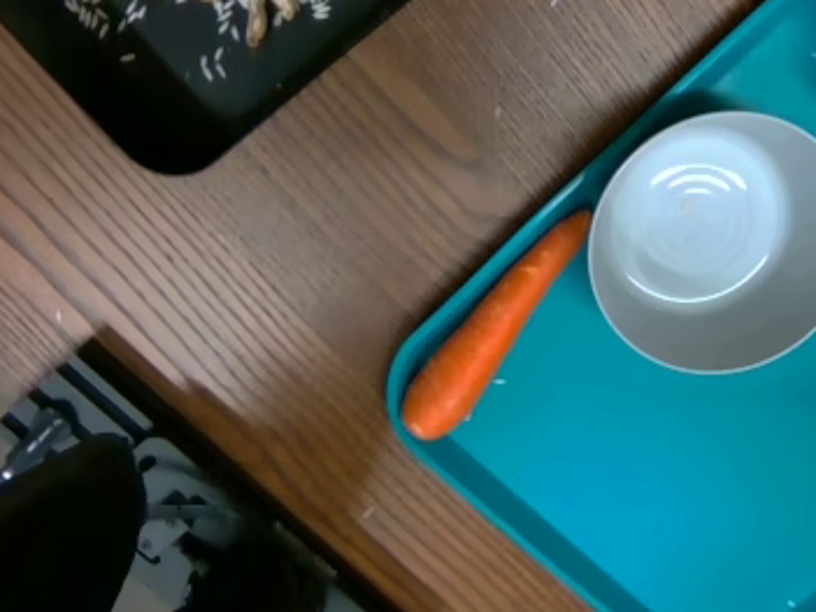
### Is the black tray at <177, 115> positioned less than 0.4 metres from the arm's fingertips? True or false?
true

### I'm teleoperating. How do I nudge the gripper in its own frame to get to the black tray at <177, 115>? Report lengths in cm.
left 14.8 centimetres, then down 4.0 centimetres, then forward 25.6 centimetres

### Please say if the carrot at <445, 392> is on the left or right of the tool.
left

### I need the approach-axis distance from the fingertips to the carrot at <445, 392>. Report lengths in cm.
21.4 centimetres

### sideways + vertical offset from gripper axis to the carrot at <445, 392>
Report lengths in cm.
left 2.7 centimetres, then down 16.4 centimetres

